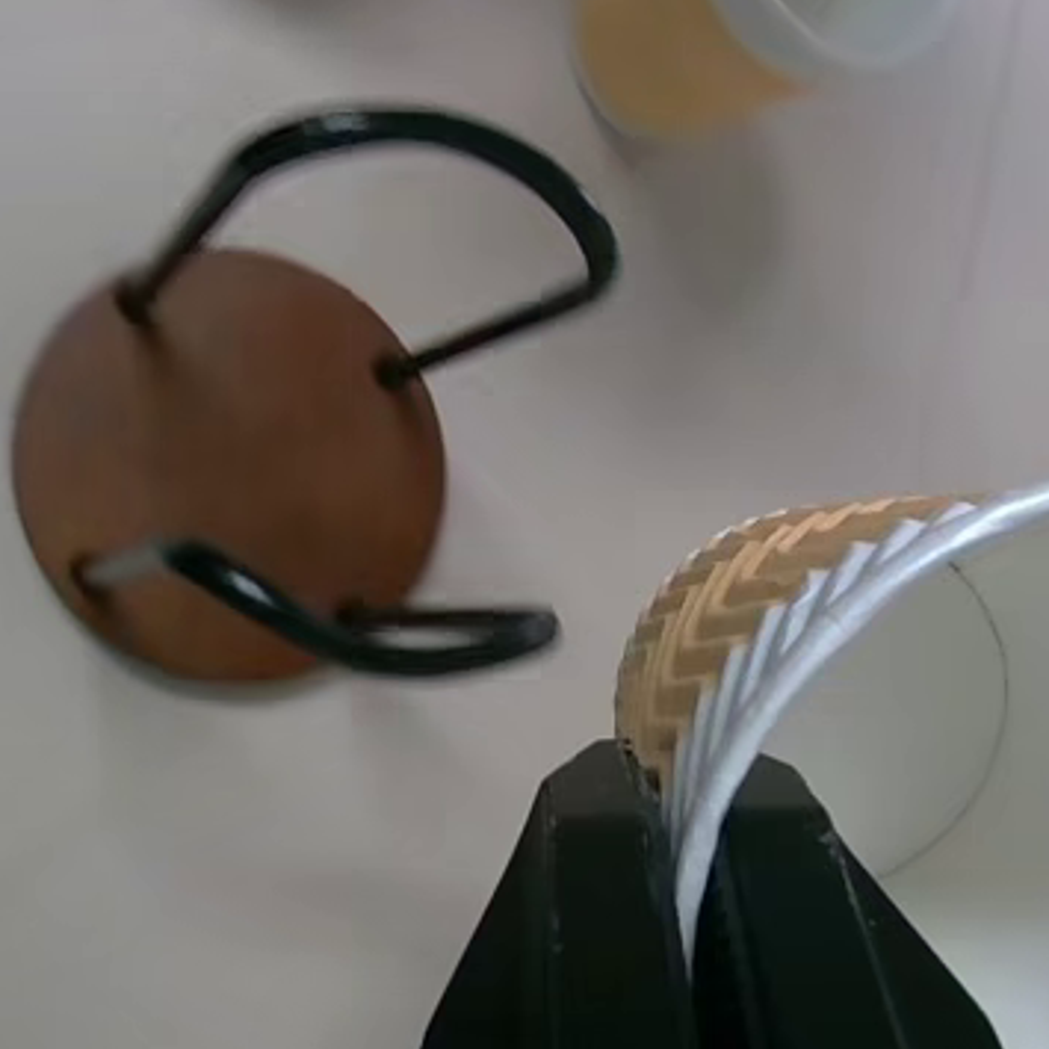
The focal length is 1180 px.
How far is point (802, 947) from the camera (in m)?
0.07
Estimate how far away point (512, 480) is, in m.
0.34
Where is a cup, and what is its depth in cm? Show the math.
Location: (707, 25)
Endpoints: (577, 29), (941, 29)
Span in pixels = 941 − 577 = 364 px
Physical span ≈ 9.2 cm
Depth = focal length × physical span / span in pixels = 1180 × 9.2 / 364 = 29.8 cm
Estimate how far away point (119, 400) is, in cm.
27.3
